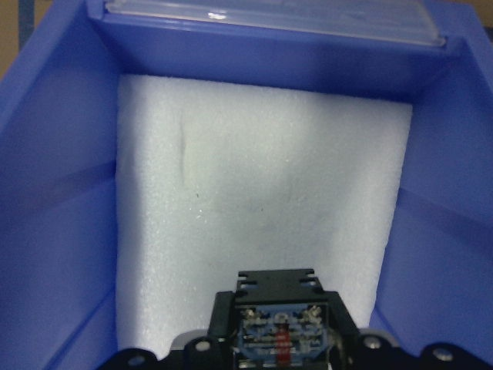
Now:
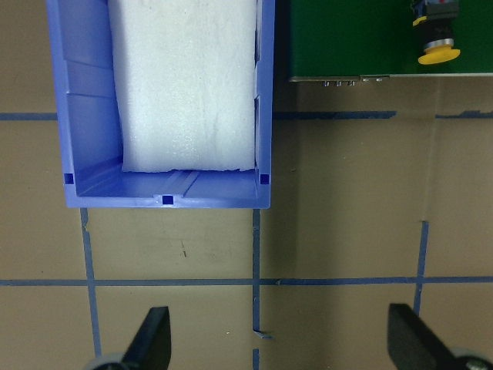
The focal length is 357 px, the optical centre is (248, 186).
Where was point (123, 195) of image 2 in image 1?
out of view
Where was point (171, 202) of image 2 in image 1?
out of view
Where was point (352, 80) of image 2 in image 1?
out of view
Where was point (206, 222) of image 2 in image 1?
out of view
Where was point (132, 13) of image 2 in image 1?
[161, 201]
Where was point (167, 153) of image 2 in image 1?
out of view
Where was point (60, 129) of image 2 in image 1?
out of view
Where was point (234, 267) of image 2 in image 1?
out of view
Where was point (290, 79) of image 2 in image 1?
out of view
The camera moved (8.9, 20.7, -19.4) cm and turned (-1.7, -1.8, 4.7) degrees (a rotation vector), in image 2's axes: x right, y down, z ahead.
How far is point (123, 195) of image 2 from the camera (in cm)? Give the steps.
Same point in image 1: out of view, so can't triangulate
Estimated depth ≈ 35.5 cm
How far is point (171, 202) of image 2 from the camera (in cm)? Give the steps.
Same point in image 1: out of view, so can't triangulate
Estimated depth ≈ 35.0 cm
